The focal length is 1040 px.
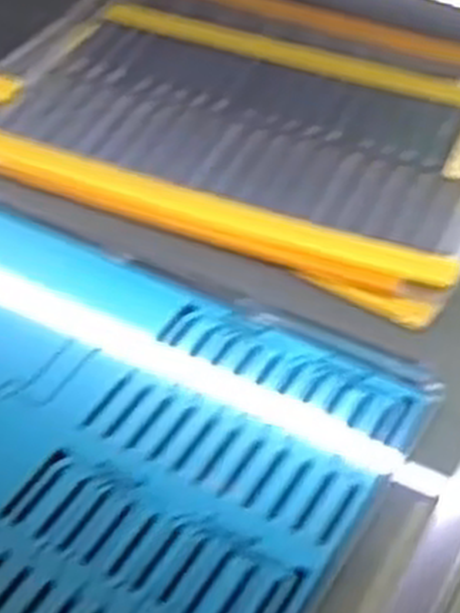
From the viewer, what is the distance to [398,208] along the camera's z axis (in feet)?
2.981

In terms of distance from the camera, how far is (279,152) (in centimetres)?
96.6

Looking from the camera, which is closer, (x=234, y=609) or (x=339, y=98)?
(x=234, y=609)

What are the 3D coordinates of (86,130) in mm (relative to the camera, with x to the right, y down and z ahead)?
(-135, -167, 1007)

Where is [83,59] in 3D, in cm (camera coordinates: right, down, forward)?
(-14.8, -25.3, 108.5)

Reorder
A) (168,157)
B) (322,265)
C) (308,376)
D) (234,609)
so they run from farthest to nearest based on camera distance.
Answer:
(168,157), (322,265), (308,376), (234,609)

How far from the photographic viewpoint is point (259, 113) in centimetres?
100.7

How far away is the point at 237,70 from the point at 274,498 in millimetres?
513

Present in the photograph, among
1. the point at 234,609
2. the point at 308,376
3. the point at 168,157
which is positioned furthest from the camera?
the point at 168,157

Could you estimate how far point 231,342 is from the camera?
0.814m

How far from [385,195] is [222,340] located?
21.7cm

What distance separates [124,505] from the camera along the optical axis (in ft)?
2.318

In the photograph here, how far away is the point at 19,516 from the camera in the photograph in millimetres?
708

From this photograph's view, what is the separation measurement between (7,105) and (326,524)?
558 mm

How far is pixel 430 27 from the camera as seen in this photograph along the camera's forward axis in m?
1.065

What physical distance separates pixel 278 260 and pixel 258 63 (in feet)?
0.941

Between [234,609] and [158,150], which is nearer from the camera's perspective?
[234,609]

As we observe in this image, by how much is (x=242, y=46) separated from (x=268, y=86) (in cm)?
6.7

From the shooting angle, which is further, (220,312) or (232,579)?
(220,312)

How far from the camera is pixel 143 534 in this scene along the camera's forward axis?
0.693 m

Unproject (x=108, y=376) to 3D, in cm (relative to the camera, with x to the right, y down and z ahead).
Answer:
(-9.0, 5.3, 79.2)

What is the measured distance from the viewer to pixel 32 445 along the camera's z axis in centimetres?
74.8

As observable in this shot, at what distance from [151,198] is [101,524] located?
0.337 metres
